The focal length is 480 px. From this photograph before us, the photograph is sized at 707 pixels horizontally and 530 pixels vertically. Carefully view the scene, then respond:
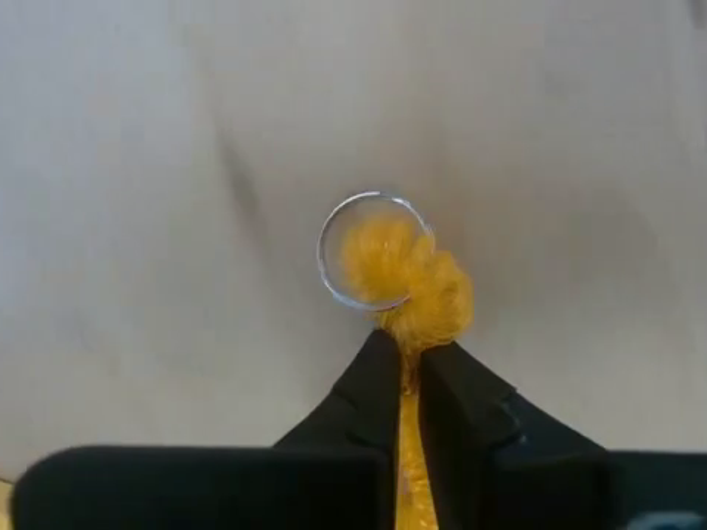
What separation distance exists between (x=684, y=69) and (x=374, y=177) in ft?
0.191

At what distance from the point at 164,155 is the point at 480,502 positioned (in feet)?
0.295

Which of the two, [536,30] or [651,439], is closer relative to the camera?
[536,30]

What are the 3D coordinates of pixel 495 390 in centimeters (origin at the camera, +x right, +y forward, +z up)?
(2.2, 7.5, -2.0)

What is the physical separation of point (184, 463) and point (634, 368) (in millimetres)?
103

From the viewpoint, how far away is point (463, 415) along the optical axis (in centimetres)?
6.7

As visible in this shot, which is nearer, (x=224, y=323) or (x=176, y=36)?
(x=176, y=36)

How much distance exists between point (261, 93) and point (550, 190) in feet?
0.199

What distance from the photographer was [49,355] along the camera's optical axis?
0.131 metres

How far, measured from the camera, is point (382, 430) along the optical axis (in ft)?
0.203

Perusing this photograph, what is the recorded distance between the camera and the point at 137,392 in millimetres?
131

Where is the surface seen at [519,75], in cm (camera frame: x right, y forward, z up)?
(3.0, 8.7, 3.5)

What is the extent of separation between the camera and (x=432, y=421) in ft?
0.275

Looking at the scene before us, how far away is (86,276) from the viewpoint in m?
0.119

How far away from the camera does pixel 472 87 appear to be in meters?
0.089

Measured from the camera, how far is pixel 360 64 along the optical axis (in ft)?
0.297

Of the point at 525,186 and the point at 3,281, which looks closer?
the point at 525,186

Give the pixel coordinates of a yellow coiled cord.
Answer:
(414, 287)

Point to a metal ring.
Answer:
(335,280)
